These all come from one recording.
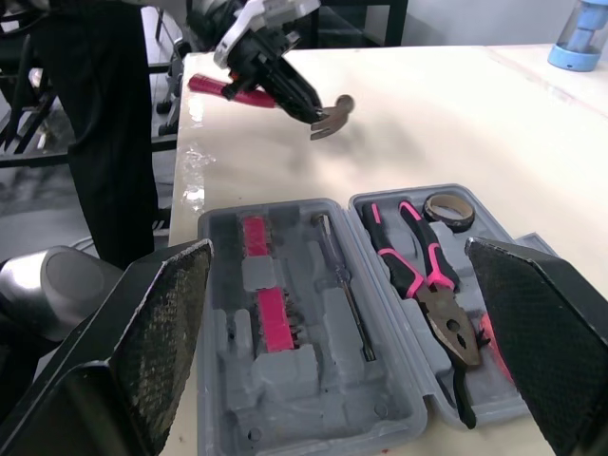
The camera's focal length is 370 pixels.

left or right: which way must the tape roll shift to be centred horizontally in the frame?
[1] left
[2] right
1

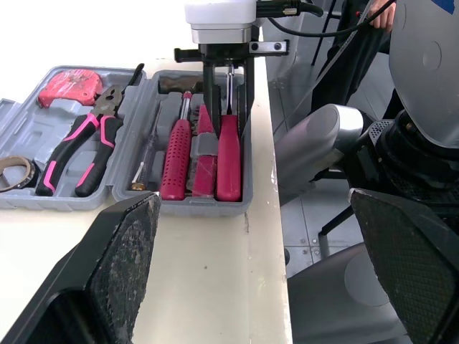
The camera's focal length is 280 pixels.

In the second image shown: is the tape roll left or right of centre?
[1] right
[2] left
2

